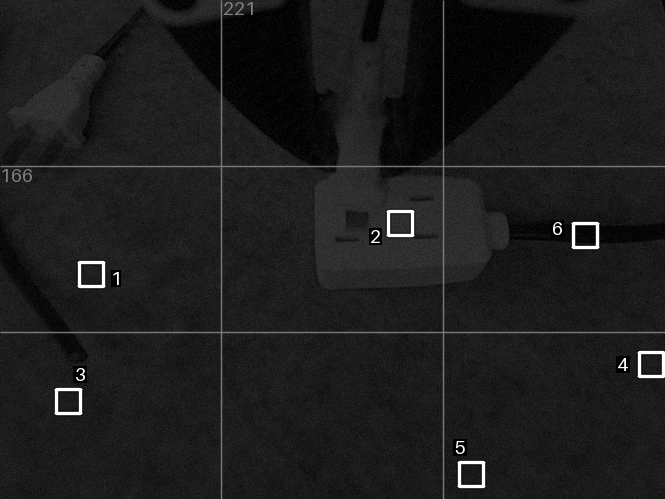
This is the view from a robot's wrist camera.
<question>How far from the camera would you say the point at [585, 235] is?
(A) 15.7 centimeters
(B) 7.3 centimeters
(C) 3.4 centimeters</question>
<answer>(A)</answer>
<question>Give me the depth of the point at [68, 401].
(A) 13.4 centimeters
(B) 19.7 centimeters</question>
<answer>(A)</answer>
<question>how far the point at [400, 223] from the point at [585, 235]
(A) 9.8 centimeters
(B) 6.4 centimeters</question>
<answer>(B)</answer>
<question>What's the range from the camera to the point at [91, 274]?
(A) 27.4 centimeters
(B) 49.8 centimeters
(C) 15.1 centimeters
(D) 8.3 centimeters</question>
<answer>(C)</answer>
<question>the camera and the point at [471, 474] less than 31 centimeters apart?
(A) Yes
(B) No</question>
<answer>(A)</answer>
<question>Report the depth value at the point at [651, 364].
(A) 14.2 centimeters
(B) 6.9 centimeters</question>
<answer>(A)</answer>
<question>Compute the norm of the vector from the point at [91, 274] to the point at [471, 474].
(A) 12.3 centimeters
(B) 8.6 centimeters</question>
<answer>(A)</answer>
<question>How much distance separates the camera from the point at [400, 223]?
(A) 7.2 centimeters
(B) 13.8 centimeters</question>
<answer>(B)</answer>
